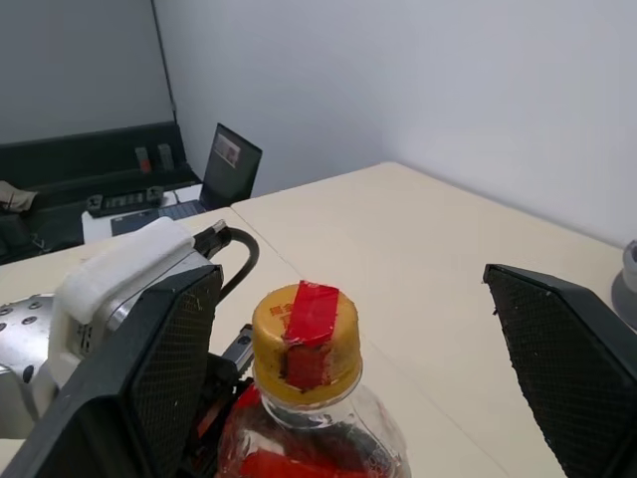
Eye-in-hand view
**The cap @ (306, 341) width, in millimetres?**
26 mm

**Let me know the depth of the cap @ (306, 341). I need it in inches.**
3.5 in

